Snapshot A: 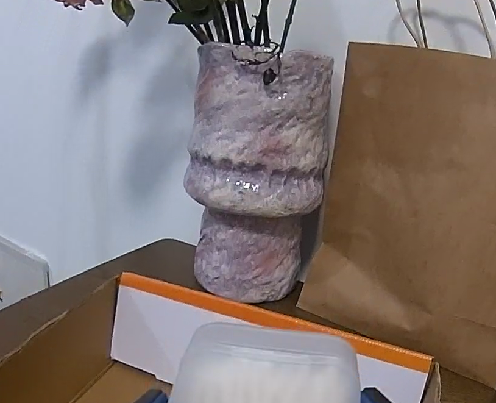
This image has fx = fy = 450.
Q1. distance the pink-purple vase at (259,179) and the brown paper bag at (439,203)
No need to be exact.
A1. Approximately 15 centimeters.

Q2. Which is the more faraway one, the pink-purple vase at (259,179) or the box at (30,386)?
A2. I'd go with the pink-purple vase.

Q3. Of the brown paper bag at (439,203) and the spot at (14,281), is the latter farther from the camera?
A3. yes

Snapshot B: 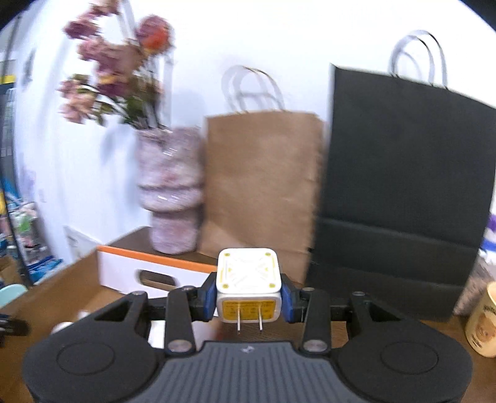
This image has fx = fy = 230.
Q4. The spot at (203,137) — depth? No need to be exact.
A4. About 41 centimeters from the camera.

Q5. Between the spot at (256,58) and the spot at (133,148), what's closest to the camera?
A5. Pretty sure it's the spot at (256,58).

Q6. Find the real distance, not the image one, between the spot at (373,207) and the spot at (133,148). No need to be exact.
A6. Around 59 centimeters.

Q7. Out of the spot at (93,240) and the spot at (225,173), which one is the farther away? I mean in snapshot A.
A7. the spot at (93,240)

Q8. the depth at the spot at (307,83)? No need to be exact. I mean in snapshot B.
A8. Its depth is about 34 centimeters.

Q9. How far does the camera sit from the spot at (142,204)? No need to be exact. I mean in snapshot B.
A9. 40 centimeters or so.

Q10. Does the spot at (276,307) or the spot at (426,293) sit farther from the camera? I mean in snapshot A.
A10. My answer is the spot at (276,307).

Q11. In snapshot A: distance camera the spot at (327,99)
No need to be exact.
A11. It's roughly 40 centimeters from the lens.

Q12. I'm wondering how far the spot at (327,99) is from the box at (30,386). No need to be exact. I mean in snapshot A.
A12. That's roughly 33 centimeters.

